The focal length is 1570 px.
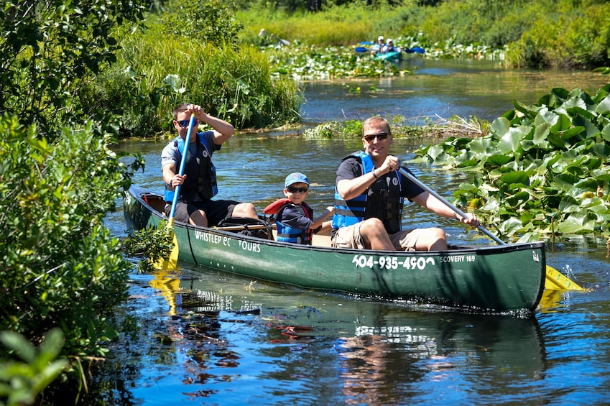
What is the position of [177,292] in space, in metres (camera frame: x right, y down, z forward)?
(-1.08, 0.75, 13.27)

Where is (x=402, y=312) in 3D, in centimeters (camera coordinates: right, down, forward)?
(74, 83, 1181)

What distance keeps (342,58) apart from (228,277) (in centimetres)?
3822

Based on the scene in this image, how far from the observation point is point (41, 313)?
7.55m

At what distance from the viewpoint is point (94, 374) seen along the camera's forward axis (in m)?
8.87

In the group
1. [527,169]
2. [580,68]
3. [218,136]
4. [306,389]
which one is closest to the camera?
[306,389]

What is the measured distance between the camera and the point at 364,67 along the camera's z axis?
50062mm

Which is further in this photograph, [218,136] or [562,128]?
[562,128]

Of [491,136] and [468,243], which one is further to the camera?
[491,136]

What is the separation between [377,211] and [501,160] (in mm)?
7042

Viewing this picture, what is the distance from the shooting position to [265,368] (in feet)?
30.8

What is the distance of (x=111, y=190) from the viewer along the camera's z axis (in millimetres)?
8758

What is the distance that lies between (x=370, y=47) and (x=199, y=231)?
4775 centimetres

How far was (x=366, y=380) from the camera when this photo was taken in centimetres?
893

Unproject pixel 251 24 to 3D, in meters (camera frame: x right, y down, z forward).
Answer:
(-2.73, -9.06, 79.31)

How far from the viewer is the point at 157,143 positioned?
2858 centimetres

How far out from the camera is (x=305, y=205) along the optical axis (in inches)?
528

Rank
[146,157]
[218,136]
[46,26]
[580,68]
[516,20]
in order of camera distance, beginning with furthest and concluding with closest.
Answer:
1. [516,20]
2. [580,68]
3. [146,157]
4. [218,136]
5. [46,26]

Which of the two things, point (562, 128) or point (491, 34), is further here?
point (491, 34)

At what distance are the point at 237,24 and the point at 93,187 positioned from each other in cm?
2817

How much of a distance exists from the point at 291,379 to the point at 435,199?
11.2 ft

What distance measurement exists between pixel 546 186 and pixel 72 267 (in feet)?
33.5

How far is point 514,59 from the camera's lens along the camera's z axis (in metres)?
50.4
